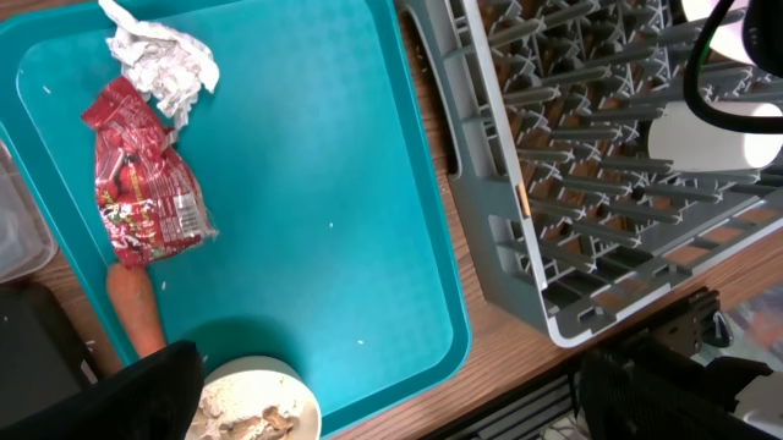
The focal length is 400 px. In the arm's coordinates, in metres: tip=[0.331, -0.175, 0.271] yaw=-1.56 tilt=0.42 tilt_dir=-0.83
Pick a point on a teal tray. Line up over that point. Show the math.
Teal tray: at (319, 287)
Going straight down, the gripper lands at: (294, 204)
Offset right in the image ≈ 0.021 m
Offset up in the image ≈ -0.080 m
Image right, in the arm's axes = (cos(yaw), sin(yaw)) = (cos(-1.56), sin(-1.56)) = (0.011, -1.000)
Image up, in the arm's axes = (-sin(yaw), cos(yaw)) = (1.000, 0.011)
Move = offset right × image right + offset up × image up = 0.021 × (0.011, -1.000) + (-0.080) × (1.000, 0.011) = (-0.080, -0.022) m
New position = tip + move = (0.331, -0.175) + (-0.080, -0.022) = (0.251, -0.197) m
Distance to move = √((-0.080)² + (-0.022)²) = 0.083 m
Already lined up (within 0.02 m)? 0.083 ≥ 0.02, so no
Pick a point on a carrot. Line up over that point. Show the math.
Carrot: at (129, 285)
Going straight down, the gripper lands at: (294, 204)
Offset right in the image ≈ -0.128 m
Offset up in the image ≈ -0.055 m
Image right, in the arm's axes = (cos(yaw), sin(yaw)) = (cos(-1.56), sin(-1.56)) = (0.011, -1.000)
Image up, in the arm's axes = (-sin(yaw), cos(yaw)) = (1.000, 0.011)
Move = offset right × image right + offset up × image up = -0.128 × (0.011, -1.000) + (-0.055) × (1.000, 0.011) = (-0.056, 0.127) m
New position = tip + move = (0.331, -0.175) + (-0.056, 0.127) = (0.275, -0.048) m
Distance to move = √((-0.056)² + 0.127²) = 0.139 m
Already lined up (within 0.02 m)? 0.139 ≥ 0.02, so no
